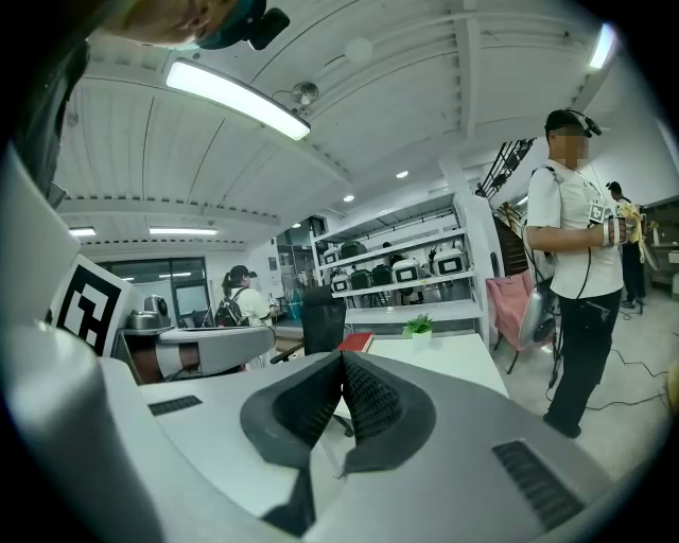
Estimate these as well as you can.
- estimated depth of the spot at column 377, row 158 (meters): 2.167
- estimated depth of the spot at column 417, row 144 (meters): 1.873
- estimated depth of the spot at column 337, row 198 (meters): 2.790
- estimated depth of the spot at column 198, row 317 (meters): 3.121
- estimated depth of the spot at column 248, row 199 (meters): 2.455
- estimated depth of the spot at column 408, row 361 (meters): 0.663
